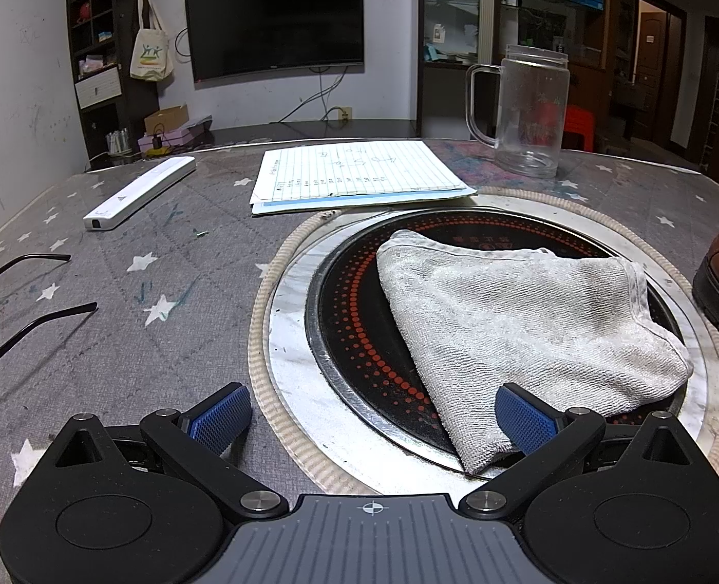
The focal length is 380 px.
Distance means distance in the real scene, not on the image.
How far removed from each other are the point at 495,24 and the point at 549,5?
2.841 feet

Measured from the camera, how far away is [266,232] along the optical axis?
10.48 inches

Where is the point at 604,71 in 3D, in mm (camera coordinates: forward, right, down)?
(1814, 1574, -1451)

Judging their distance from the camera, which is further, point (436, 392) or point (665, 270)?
point (665, 270)

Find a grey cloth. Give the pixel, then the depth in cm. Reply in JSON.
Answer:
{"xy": [524, 320], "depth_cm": 17.5}

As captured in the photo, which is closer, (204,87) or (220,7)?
(220,7)

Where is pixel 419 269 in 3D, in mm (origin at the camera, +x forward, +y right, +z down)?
(202, 32, -12)

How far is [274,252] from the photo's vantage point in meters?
0.245

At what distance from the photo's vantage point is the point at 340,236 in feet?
0.854

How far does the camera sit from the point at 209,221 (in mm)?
285

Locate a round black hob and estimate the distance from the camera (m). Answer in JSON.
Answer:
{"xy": [355, 331], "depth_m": 0.189}

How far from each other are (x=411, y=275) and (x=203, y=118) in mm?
2309

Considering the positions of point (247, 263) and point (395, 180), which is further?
point (395, 180)

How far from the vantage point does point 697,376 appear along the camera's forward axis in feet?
0.473

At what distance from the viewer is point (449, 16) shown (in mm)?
1485

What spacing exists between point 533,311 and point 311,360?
0.364 ft

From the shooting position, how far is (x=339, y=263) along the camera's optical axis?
236 millimetres

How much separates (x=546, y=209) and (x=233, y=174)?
11.94 inches

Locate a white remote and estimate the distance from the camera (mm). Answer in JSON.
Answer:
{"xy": [139, 194], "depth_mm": 318}

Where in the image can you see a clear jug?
(529, 110)

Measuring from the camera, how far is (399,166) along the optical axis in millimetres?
359
